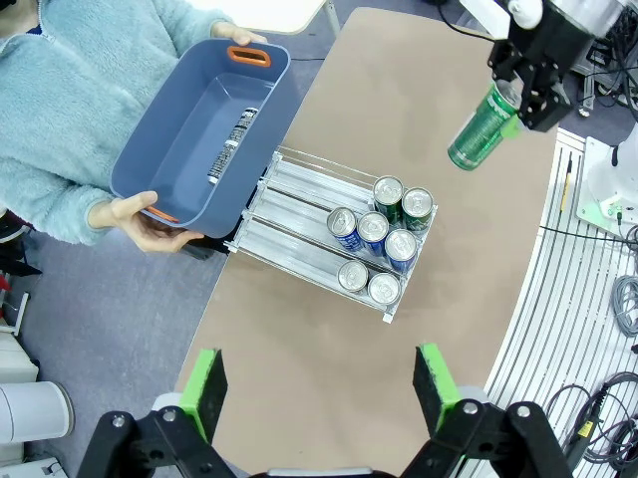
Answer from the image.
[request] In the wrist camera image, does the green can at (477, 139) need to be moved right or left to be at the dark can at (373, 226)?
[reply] left
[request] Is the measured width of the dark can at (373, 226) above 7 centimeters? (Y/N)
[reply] N
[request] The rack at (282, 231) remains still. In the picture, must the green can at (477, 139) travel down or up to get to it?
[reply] down
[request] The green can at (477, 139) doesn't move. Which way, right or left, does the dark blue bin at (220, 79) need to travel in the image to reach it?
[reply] right
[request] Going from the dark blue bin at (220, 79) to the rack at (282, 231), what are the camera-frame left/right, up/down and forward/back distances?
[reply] right 11.2 centimeters, then down 29.1 centimeters, then forward 12.8 centimeters
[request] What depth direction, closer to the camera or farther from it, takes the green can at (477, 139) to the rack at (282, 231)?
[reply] farther
